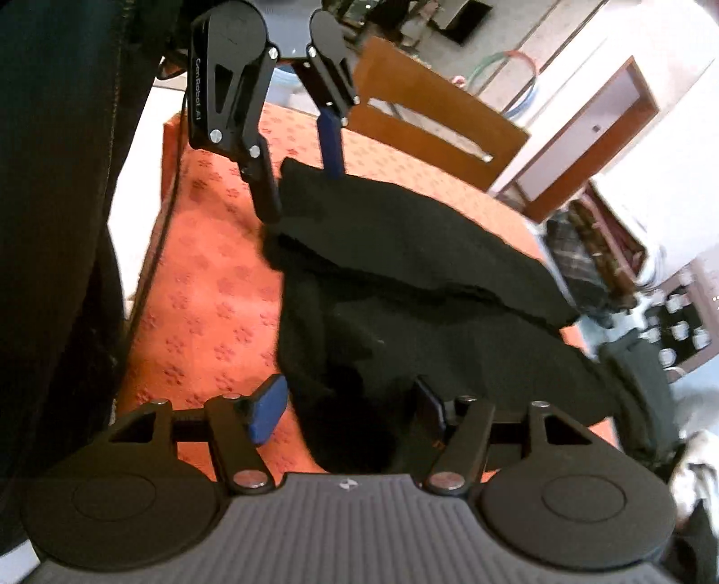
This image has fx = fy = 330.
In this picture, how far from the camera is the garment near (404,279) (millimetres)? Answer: 256 millimetres.
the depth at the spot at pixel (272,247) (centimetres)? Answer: 24.7 centimetres.
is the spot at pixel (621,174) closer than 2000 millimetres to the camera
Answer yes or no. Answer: Yes.
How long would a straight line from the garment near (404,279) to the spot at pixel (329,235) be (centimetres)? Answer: 6.7 centimetres.
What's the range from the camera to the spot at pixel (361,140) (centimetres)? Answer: 41.7 centimetres.
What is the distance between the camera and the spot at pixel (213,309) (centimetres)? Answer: 20.3 centimetres.
